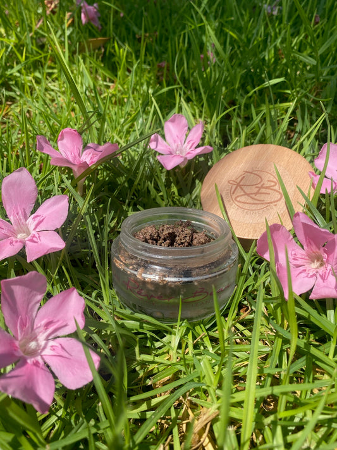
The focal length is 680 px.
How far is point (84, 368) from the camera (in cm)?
30.8
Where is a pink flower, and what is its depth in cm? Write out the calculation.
Position in the image: (74, 151)
Edges: (36, 147), (116, 151)
Span in the image = sqrt((116 - 36)**2 + (151 - 147)**2) = 80 px
True span ~ 4.9 cm
Depth = focal length * true span / span in the image = 680 * 4.9 / 80 = 41.7 cm
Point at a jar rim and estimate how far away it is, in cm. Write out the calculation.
Position in the image: (174, 216)
Edges: (121, 231), (231, 233)
Span in the image = sqrt((231 - 121)**2 + (233 - 231)**2) = 110 px
True span ~ 6.5 cm
Depth = focal length * true span / span in the image = 680 * 6.5 / 110 = 40.2 cm
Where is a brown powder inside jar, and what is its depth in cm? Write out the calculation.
Position in the image: (172, 235)
Edges: (134, 234), (210, 238)
Span in the image = sqrt((210 - 134)**2 + (238 - 234)**2) = 76 px
True span ~ 4.4 cm
Depth = focal length * true span / span in the image = 680 * 4.4 / 76 = 39.4 cm
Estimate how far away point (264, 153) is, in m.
0.453
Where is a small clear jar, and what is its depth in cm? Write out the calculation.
Position in the image: (174, 266)
Edges: (112, 268), (236, 265)
Span in the image = sqrt((236 - 112)**2 + (268 - 265)**2) = 124 px
True span ~ 6.9 cm
Depth = focal length * true span / span in the image = 680 * 6.9 / 124 = 37.8 cm
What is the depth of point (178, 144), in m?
0.470
